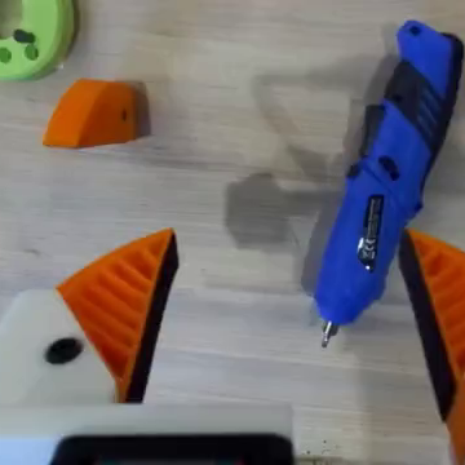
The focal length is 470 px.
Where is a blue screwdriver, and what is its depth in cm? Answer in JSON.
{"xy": [384, 220], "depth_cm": 30.5}
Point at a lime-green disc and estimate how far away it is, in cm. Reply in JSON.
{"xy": [3, 30], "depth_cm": 32.7}
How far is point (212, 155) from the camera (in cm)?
34.2
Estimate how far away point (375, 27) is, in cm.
31.8
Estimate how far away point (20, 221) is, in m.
0.360
